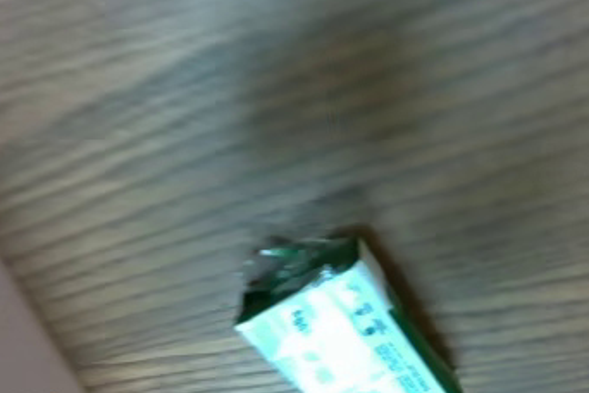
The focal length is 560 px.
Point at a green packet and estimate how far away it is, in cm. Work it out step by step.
Pixel: (322, 323)
Opposite edges: (291, 380), (400, 307)
Size in the image = √((400 − 291)² + (380 − 307)²) = 131 px
True size ≈ 5.2 cm
Distance from the camera = focal length × true size ÷ size in the image = 560 × 5.2 ÷ 131 = 22.2 cm
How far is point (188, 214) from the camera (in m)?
0.226
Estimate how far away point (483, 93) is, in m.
0.203
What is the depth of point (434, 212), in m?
0.222
